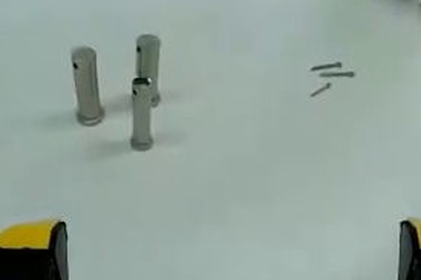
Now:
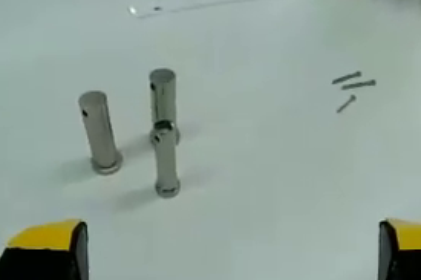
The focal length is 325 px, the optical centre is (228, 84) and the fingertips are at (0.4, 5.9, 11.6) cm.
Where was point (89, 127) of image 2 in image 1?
[78, 80]
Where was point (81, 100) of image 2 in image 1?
[73, 53]
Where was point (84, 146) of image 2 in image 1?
[72, 96]
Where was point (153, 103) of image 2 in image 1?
[138, 65]
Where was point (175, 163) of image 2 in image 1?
[150, 119]
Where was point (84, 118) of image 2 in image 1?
[74, 70]
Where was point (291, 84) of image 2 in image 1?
[273, 66]
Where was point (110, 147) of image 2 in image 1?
[95, 101]
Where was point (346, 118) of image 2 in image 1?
[321, 103]
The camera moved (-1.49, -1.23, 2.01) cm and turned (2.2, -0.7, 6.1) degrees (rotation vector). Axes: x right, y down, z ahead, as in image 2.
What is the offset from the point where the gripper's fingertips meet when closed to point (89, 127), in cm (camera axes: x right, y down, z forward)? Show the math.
Match in image 1: (78, 80)
Lens distortion: too large to triangulate
Estimated depth ~ 20.5 cm
Right of the camera ~ -9.4 cm
Down from the camera ~ 2.9 cm
From the fingertips = (right, down, depth) - fingertips = (-9.4, 2.9, 20.5) - (0.4, 5.9, 11.6) = (-9.8, -3.0, 8.9) cm
Between the fingers? no
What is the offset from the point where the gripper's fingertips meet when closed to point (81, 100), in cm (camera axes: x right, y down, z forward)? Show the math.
Match in image 1: (73, 53)
Lens distortion: too large to triangulate
Estimated depth ~ 19.9 cm
Right of the camera ~ -9.7 cm
Down from the camera ~ 1.0 cm
From the fingertips = (right, down, depth) - fingertips = (-9.7, 1.0, 19.9) - (0.4, 5.9, 11.6) = (-10.1, -4.9, 8.3) cm
Between the fingers? no
